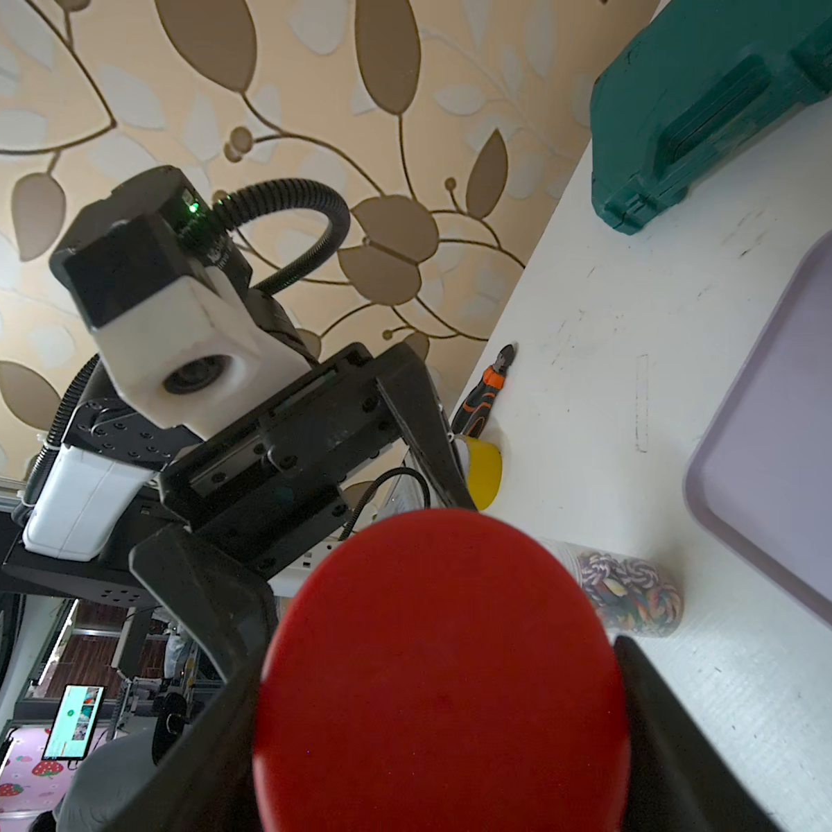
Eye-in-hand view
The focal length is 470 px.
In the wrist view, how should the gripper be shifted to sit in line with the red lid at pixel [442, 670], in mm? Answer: Right by 2 mm and up by 9 mm
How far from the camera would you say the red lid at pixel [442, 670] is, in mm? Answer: 86 mm
